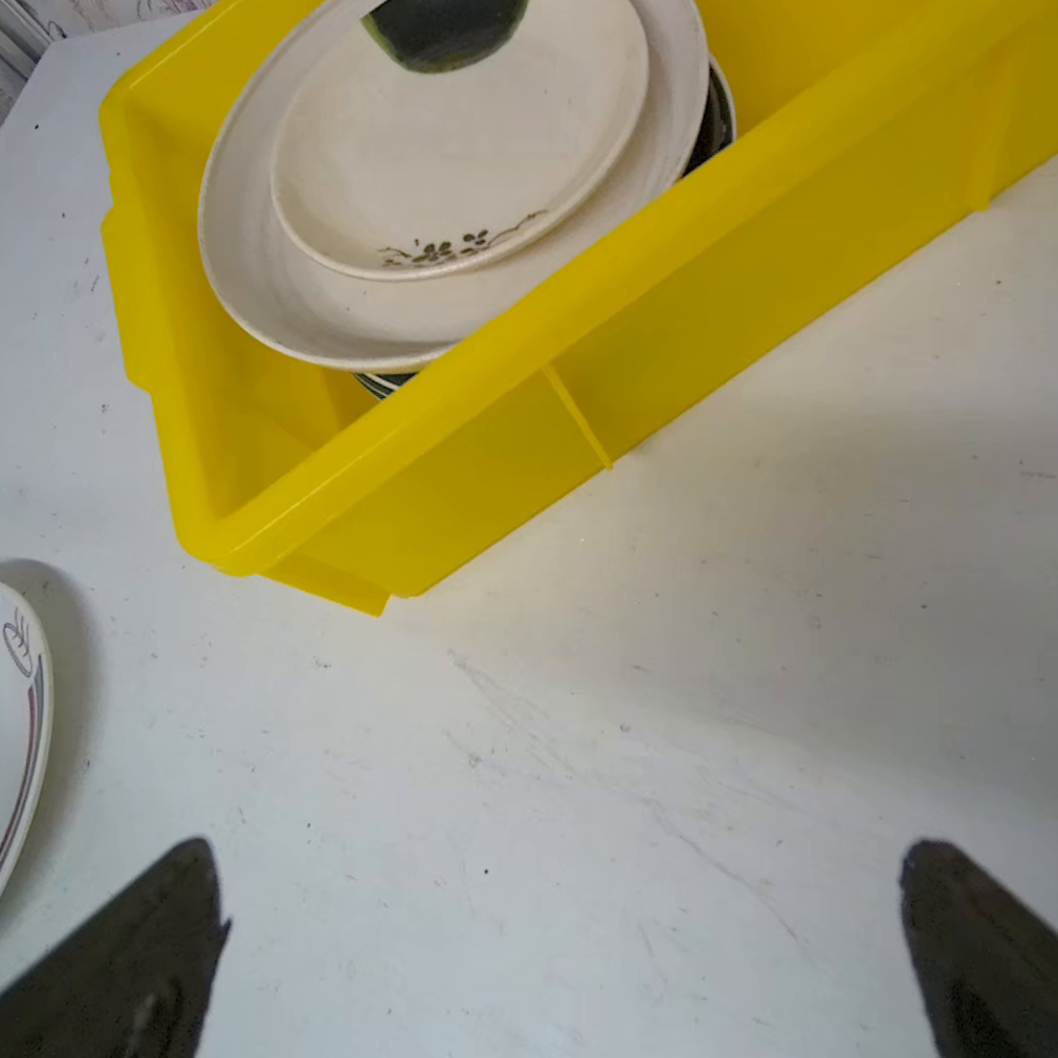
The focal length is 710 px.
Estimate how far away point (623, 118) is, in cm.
24.0
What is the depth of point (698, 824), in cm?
21.1
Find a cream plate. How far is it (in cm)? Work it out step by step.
Location: (461, 146)
Opposite edges: (284, 225), (637, 15)
Apparent span = sqrt((637 - 284)^2 + (225 - 15)^2) = 411 px
True span: about 14.9 cm
Depth = focal length * true span / apparent span = 710 * 14.9 / 411 = 25.7 cm
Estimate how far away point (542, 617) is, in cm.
25.3
